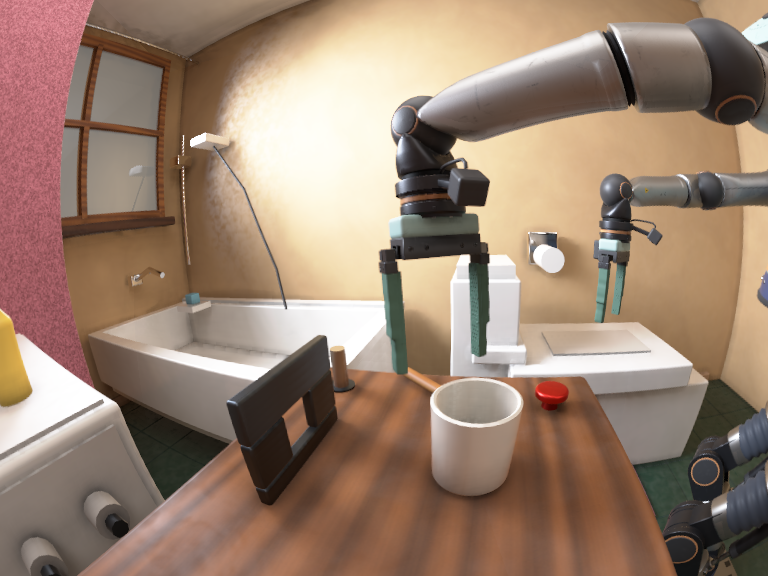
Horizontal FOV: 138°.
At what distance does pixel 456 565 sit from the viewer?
5.69 inches

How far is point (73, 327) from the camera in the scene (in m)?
0.684

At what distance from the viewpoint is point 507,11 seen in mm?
1249

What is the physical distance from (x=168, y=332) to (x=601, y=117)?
3.085 meters

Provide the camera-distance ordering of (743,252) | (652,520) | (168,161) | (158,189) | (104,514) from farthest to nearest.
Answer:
(168,161), (158,189), (743,252), (104,514), (652,520)

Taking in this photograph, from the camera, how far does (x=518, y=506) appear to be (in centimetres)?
18.6

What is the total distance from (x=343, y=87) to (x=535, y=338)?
1.706 meters

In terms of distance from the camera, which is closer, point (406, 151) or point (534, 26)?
point (406, 151)

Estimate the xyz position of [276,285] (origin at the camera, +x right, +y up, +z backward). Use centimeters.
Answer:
(-70.7, 1.6, -201.5)

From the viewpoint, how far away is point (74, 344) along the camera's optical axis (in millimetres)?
683

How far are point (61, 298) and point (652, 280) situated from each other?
2640 millimetres

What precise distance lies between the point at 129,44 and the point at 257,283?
2184 mm

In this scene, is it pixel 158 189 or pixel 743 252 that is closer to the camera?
pixel 743 252

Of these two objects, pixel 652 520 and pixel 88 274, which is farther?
pixel 88 274

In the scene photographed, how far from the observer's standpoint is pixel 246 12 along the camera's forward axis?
1.515m

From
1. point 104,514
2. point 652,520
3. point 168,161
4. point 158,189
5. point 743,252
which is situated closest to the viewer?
point 652,520

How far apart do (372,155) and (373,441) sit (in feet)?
5.382

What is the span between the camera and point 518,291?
3.394 ft

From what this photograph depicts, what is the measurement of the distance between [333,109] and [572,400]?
187.4cm

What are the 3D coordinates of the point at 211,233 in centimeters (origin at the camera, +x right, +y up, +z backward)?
(-127.6, 40.3, -210.0)

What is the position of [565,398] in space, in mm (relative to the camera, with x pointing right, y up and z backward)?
(195, -119, -290)

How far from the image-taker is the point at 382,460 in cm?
25.9

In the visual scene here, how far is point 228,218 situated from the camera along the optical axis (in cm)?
202.7
